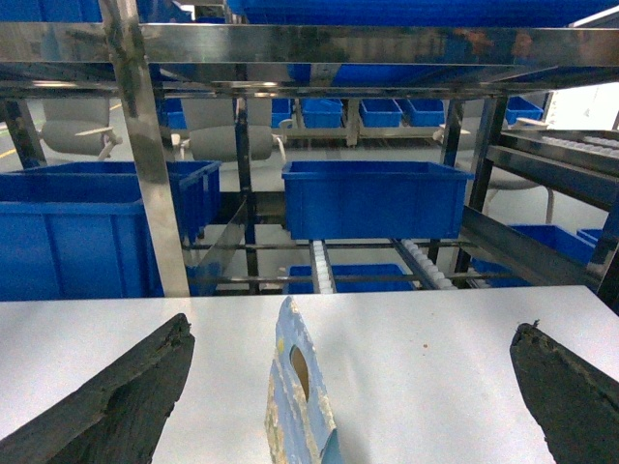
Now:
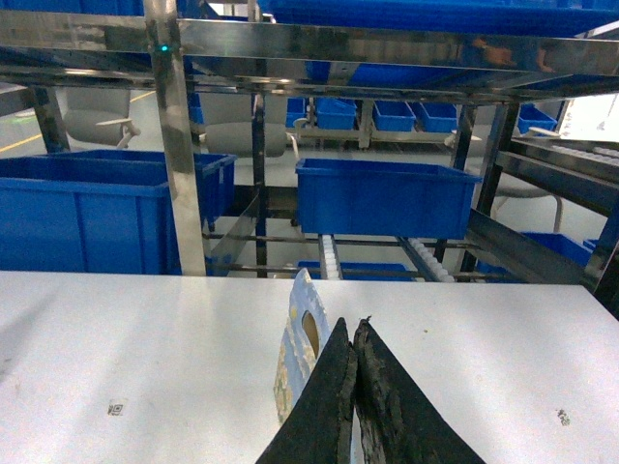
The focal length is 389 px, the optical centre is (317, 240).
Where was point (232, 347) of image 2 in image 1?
[219, 376]
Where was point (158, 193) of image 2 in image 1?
[134, 211]
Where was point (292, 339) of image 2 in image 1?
[281, 374]
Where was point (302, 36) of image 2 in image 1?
[278, 37]
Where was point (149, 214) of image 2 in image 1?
[126, 232]
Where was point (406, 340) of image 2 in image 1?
[405, 357]
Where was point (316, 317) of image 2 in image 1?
[305, 354]
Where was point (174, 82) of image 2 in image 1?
[141, 91]
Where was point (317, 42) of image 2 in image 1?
[295, 42]
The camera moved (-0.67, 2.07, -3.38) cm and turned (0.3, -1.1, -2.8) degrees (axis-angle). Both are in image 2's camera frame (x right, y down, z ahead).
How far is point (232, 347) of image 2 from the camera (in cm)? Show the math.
In image 1: (219, 376)
Lens distortion: small
Without the rotation = (219, 376) rotated by (-0.3, 1.1, 2.8) degrees = (220, 373)
Shift in y = 373 - 347 = 26 px
Pixels from centre = 373 - 240 = 133 px
Depth = (focal length * move down - pixels from centre * move ahead) / shift = (389 * 2.07 - 133 * (-3.38)) / 26 = (805.23 - (-449.54)) / 26 = 1254.77 / 26 = 48.3 cm
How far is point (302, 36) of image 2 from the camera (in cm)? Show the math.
In image 1: (278, 37)
Lens distortion: small
Without the rotation = (278, 37) rotated by (-0.3, 1.1, 2.8) degrees = (295, 38)
Shift in x = 295 - 302 = -7 px, too small to triangulate
Depth: about 43.4 cm
